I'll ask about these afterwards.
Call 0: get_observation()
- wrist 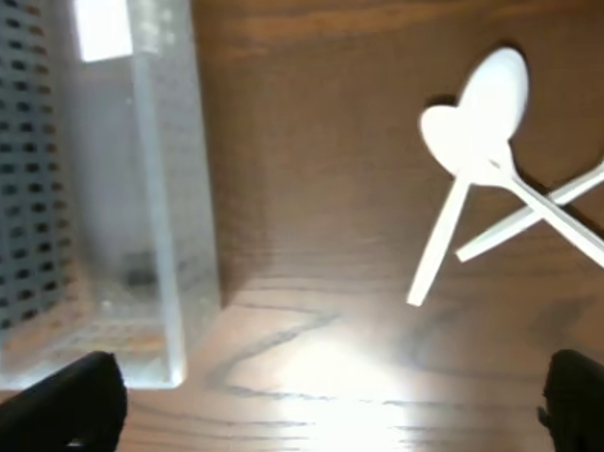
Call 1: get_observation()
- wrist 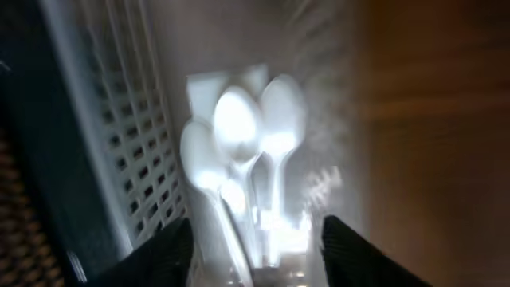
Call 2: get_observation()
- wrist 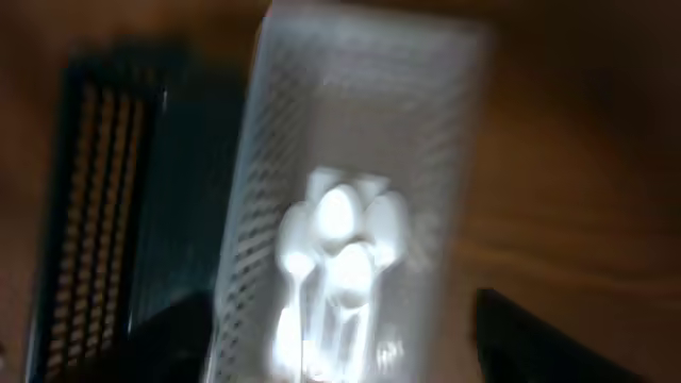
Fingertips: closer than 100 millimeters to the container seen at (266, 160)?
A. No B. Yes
A
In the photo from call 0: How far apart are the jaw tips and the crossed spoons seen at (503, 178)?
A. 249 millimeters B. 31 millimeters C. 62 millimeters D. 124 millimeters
A
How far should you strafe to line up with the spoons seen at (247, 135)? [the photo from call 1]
left: 5 millimeters
